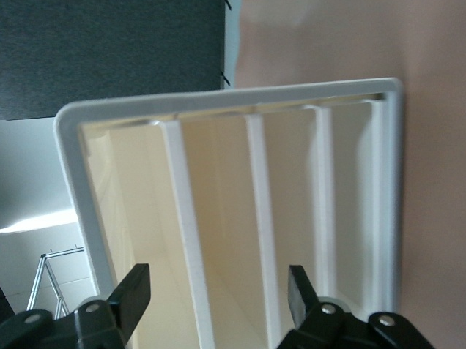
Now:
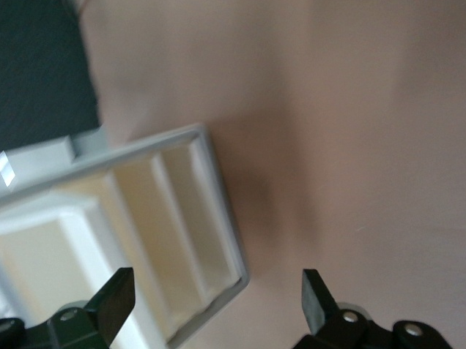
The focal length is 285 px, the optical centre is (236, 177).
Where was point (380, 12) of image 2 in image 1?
out of view
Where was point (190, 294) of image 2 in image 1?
hidden
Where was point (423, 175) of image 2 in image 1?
out of view
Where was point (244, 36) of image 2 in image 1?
out of view
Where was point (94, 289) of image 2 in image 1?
[195, 273]
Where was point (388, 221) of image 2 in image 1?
out of view
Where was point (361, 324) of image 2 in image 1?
on the gripper
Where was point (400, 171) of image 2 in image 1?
out of view
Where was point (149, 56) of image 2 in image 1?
out of view
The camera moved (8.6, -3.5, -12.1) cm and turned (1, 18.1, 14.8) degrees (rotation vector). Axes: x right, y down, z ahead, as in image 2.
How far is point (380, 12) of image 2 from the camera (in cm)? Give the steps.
Match in image 1: out of view, so can't triangulate
Estimated depth ≈ 21.4 cm
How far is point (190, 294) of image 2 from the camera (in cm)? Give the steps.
Match in image 1: hidden, so can't triangulate
Estimated depth ≈ 42.7 cm
